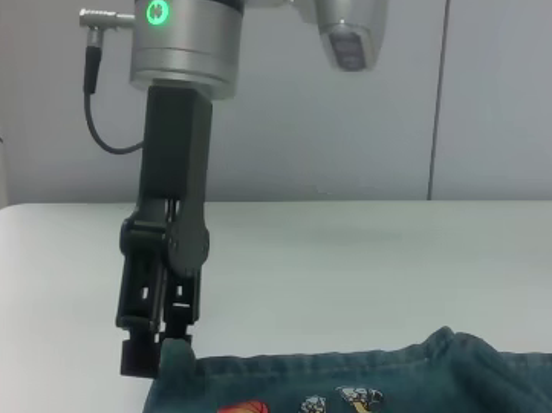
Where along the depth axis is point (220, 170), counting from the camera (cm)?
I'd estimate 84cm.
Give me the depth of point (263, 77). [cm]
Close to 81cm.
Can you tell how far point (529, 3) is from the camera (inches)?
It's 32in away.
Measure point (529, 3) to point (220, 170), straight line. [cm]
About 31cm.
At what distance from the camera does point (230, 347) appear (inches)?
22in from the camera.
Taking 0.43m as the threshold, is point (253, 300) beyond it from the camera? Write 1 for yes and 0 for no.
1
